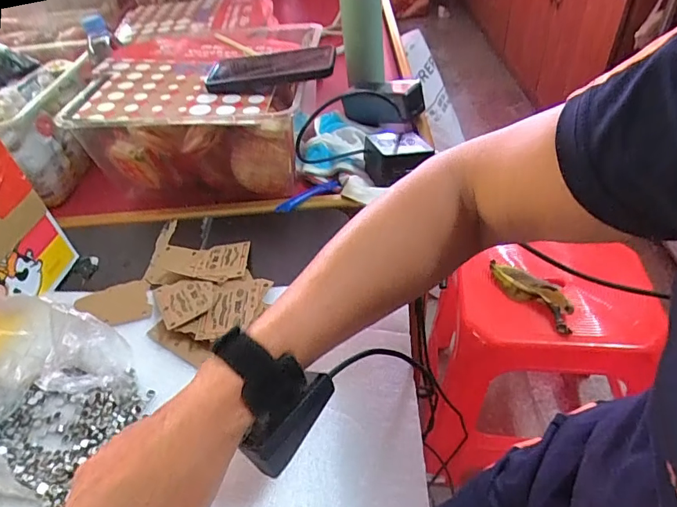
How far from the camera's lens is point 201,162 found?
63.9 cm

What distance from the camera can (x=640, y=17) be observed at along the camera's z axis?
4.524ft

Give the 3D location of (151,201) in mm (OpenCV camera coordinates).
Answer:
(-272, -75, 674)

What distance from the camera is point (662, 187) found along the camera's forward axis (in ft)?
0.721

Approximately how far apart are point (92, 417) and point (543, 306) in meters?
0.658

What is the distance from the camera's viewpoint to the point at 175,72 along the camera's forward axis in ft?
2.175

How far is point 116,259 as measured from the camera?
53.4 centimetres

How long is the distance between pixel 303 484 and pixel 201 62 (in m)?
0.602

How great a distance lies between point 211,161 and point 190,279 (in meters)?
0.230

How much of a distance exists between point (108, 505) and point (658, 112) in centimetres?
33.1

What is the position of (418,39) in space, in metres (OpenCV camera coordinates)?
(0.226, -0.608, 1.317)

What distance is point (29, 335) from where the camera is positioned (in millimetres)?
370

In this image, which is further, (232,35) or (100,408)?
(232,35)

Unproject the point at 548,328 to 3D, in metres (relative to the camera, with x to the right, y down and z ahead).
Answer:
(0.331, 0.119, 0.733)

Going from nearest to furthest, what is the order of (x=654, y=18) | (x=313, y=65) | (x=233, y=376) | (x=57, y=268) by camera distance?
(x=233, y=376) < (x=57, y=268) < (x=313, y=65) < (x=654, y=18)

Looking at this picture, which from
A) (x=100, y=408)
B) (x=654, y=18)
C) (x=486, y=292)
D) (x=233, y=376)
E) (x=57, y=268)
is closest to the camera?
(x=233, y=376)

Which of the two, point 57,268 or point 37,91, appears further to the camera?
point 37,91

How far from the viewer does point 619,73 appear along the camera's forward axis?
0.240 meters

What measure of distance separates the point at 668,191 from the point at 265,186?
49.7 centimetres

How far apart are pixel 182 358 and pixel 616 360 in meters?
0.646

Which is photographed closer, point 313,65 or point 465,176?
point 465,176

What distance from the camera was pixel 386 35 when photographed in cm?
133.2

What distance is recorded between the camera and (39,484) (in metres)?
0.329
